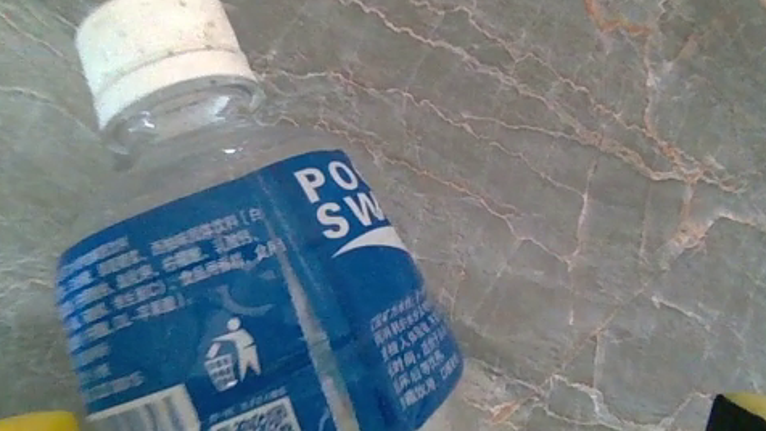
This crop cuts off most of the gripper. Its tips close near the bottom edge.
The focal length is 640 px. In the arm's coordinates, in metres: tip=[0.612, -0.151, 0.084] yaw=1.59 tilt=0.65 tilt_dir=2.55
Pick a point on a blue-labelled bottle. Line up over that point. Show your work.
Blue-labelled bottle: pixel (267, 361)
Spot straight below the gripper: (386, 425)
Gap right in the image: about -0.018 m
Gap up in the image: about 0.011 m
Image right, in the arm's axes = (cos(yaw), sin(yaw)) = (cos(1.59), sin(1.59)) = (-0.019, 1.000)
Image up, in the arm's axes = (-sin(yaw), cos(yaw)) = (-1.000, -0.019)
Move = gap right * image right + gap up * image up = -0.018 * (-0.019, 1.000) + 0.011 * (-1.000, -0.019) = (-0.011, -0.018) m
Target = tip + move = (0.612, -0.151) + (-0.011, -0.018) = (0.601, -0.169) m
Length of the move = sqrt((-0.011)^2 + (-0.018)^2) = 0.021 m
Lined up to begin with (within 0.02 m)? 0.021 >= 0.02, so no
